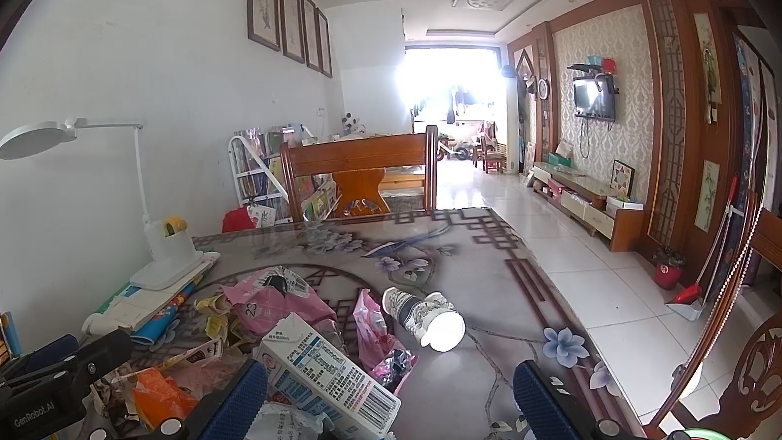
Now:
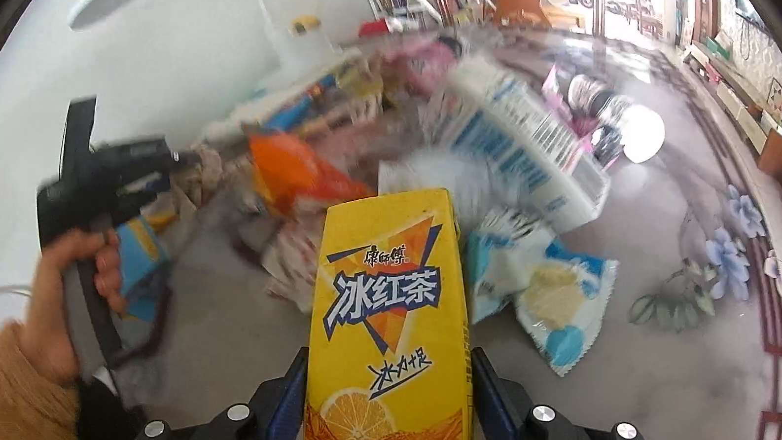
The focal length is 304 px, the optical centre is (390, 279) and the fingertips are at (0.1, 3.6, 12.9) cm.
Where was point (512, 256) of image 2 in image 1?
out of view
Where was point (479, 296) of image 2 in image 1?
out of view
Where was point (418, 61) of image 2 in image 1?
[252, 305]
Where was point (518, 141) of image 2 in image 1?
[315, 391]
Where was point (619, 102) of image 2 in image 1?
[420, 309]
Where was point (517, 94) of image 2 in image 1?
[316, 353]
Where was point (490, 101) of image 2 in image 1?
[294, 364]
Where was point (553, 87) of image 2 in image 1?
[363, 310]
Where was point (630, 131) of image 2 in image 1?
[431, 334]
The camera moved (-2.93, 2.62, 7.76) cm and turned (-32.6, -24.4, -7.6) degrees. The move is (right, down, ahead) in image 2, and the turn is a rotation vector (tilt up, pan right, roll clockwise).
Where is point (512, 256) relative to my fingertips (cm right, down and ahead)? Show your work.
Same point in image 1: out of view, so can't triangulate
Depth by eye ≈ 14.7 cm
Right of the camera ≈ 6.2 cm
Down from the camera ≈ -1.2 cm
From the fingertips = (right, down, depth) − fingertips = (6.2, -1.2, 14.7) − (0.1, 3.6, 12.9) = (6.1, -4.8, 1.8) cm
Between the fingers? no
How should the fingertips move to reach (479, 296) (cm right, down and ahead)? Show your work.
Same point in image 1: out of view, so can't triangulate
Depth by eye ≈ 15.2 cm
Right of the camera ≈ 4.6 cm
Down from the camera ≈ 0.9 cm
From the fingertips = (right, down, depth) − fingertips = (4.6, 0.9, 15.2) − (0.1, 3.6, 12.9) = (4.5, -2.7, 2.3) cm
Between the fingers? no
